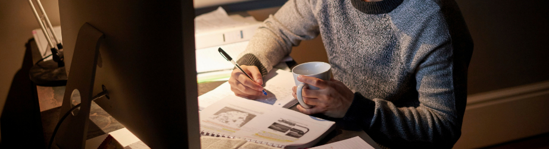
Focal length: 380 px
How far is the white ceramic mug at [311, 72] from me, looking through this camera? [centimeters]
around 77.7 centimeters
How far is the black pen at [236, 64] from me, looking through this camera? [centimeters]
around 81.7 centimeters
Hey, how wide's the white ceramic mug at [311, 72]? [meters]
around 0.084 meters
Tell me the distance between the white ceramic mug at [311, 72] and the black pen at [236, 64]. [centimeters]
around 16.2 centimeters
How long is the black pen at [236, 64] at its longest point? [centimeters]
around 13.9 centimeters
